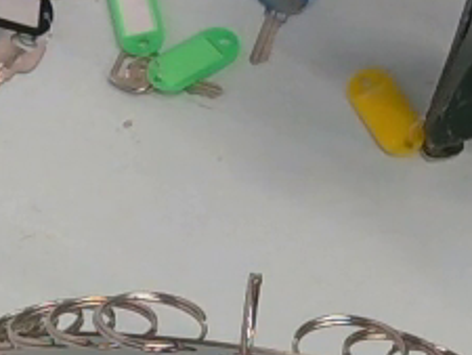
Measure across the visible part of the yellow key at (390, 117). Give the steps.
True size: about 4.8 cm
Edges: (359, 71), (413, 152)
Apparent size = sqrt((413 - 359)^2 + (152 - 71)^2) = 97 px
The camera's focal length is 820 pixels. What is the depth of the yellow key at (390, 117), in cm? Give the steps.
Distance from the camera = focal length * true size / apparent size = 820 * 4.8 / 97 = 40.6 cm
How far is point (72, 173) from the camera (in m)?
0.376
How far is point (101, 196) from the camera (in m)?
0.373
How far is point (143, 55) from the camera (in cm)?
39.2
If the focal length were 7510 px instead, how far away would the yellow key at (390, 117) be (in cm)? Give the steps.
Distance from the camera = focal length * true size / apparent size = 7510 * 4.8 / 97 = 371.6 cm
